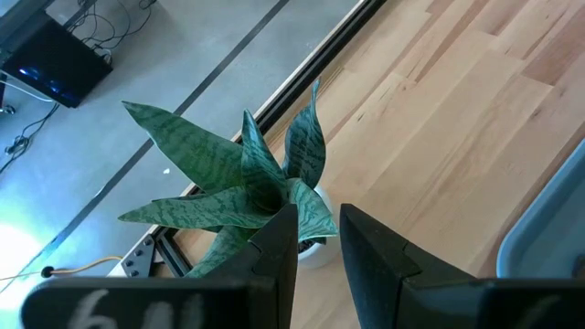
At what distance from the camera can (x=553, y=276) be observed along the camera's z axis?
11.03 inches

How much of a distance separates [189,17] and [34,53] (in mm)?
1076

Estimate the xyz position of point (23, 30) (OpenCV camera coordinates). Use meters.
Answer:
(-1.855, -0.935, 2.007)

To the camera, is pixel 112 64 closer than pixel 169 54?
No

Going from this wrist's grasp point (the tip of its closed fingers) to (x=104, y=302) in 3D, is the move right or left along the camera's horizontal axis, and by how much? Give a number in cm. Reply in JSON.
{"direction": "left", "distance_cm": 3.3}

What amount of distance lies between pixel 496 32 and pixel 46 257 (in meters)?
2.349

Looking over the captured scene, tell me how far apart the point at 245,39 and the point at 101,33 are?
160.2 centimetres

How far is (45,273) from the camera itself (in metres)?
1.653

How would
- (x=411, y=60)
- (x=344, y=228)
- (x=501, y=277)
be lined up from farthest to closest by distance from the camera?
(x=411, y=60) > (x=501, y=277) > (x=344, y=228)

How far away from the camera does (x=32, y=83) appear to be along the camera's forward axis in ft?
6.822

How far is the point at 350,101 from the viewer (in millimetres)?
439

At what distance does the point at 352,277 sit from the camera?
8.7 centimetres

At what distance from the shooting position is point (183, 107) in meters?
1.873

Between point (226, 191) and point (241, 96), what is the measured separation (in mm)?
1569

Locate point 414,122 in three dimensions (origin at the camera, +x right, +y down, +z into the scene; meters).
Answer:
(0.159, -0.059, 0.392)

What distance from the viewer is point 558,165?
0.317 meters

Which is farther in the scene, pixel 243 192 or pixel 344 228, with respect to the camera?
pixel 243 192

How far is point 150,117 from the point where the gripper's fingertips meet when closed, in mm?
178

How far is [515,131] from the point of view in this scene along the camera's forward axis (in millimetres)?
346

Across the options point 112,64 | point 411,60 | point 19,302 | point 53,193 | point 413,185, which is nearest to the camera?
point 413,185

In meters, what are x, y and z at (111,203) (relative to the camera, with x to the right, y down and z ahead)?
(-1.090, 0.214, 1.751)

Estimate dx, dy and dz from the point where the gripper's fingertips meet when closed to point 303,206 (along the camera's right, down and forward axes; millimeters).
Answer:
(-5, 5, 72)

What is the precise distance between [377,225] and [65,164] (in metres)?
2.565

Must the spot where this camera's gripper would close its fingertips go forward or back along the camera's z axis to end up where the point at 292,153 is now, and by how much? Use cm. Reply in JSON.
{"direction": "forward", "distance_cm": 13.2}

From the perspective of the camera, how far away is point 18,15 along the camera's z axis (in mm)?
2000

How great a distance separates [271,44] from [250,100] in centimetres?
41.6

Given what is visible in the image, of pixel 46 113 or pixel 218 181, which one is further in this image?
pixel 46 113
